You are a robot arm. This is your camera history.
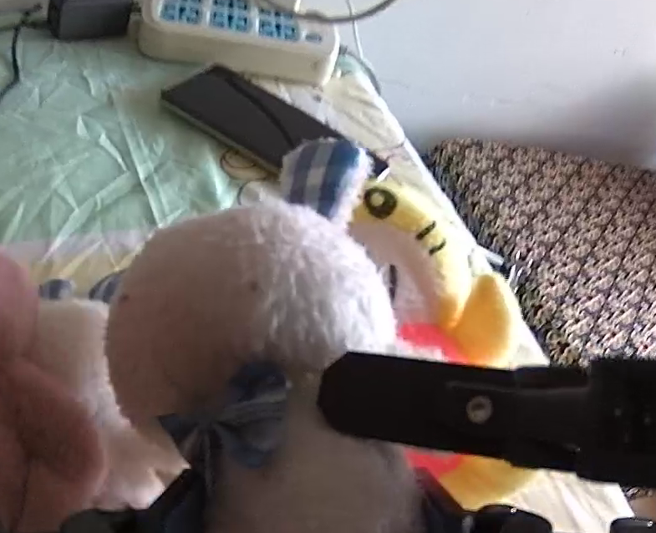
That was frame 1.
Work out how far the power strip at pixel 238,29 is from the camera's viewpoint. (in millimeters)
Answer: Looks like 490 millimeters.
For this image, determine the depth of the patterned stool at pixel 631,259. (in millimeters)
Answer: Looks like 765 millimeters.
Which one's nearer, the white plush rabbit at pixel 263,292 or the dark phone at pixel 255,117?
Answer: The white plush rabbit, I think.
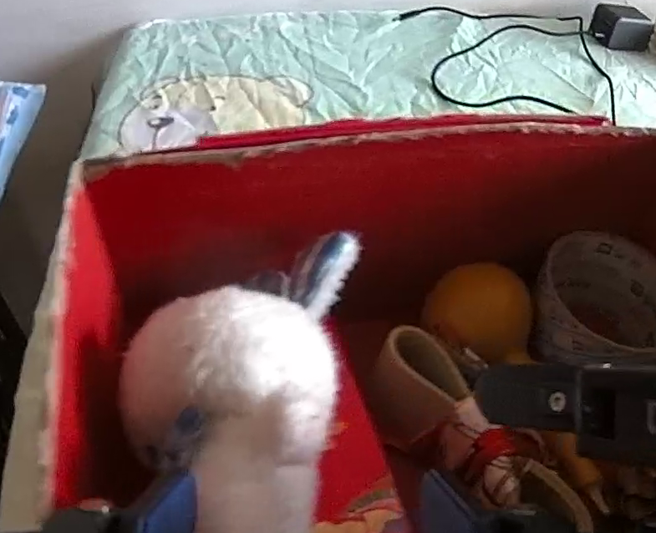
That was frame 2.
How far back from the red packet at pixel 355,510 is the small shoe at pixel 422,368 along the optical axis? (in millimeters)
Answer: By about 51 millimeters.
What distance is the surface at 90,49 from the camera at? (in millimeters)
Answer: Roughly 615 millimeters from the viewpoint.
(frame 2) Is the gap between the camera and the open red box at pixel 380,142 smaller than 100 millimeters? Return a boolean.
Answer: False
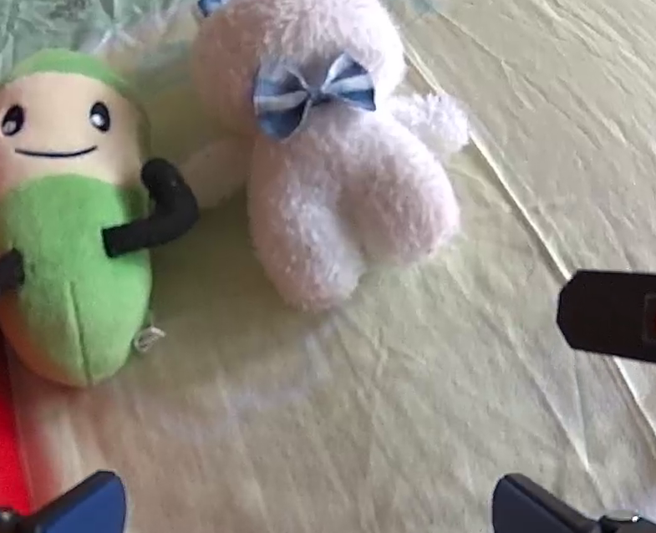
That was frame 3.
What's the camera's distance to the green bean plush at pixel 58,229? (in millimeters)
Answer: Its depth is about 188 millimeters.
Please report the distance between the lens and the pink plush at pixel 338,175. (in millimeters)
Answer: I'd estimate 205 millimeters.
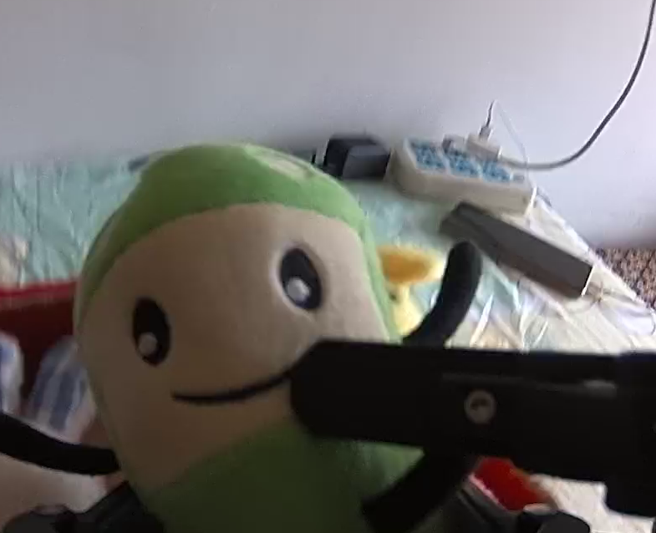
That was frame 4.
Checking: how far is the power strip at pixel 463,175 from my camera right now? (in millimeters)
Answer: 709 millimeters.
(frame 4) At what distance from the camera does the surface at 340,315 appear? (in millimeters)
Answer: The camera is 123 millimeters from the surface at 340,315.
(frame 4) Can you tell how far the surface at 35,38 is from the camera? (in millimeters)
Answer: I'd say 539 millimeters.
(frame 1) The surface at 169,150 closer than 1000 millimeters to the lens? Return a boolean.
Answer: True
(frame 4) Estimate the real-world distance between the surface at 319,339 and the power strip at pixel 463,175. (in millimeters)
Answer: Roughly 631 millimeters.
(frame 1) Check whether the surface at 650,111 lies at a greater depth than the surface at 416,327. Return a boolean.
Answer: True
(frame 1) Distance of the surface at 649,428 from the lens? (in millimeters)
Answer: Its depth is about 70 millimeters.
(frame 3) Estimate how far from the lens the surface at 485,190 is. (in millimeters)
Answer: Roughly 241 millimeters from the viewpoint.
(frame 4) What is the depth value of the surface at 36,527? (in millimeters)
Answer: That's 85 millimeters.
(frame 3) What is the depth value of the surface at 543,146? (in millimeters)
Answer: Its depth is about 248 millimeters.
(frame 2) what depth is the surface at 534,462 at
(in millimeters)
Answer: That's 253 millimeters.
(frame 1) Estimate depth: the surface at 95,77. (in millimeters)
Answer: I'd say 446 millimeters.
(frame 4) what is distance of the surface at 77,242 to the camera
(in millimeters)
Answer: The surface at 77,242 sits about 508 millimeters away.
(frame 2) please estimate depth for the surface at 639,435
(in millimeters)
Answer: About 101 millimeters.
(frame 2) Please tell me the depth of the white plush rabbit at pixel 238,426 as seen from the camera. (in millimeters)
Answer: Roughly 181 millimeters.
